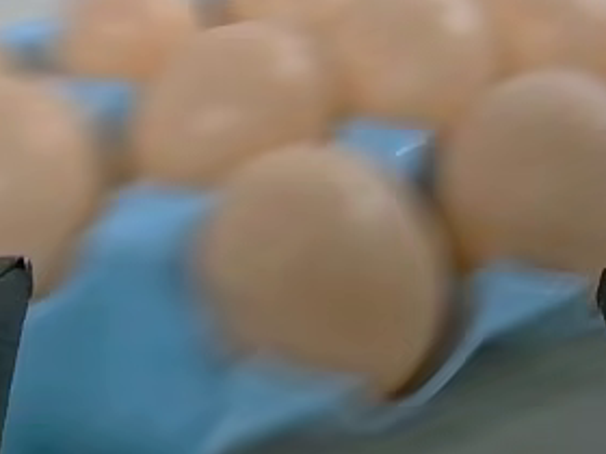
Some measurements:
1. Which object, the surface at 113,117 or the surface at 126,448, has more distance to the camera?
surface at 113,117
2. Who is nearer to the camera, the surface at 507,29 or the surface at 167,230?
surface at 167,230
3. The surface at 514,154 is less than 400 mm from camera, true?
yes
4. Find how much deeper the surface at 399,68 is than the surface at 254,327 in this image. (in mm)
38
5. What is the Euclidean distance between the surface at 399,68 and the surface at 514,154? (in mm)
33
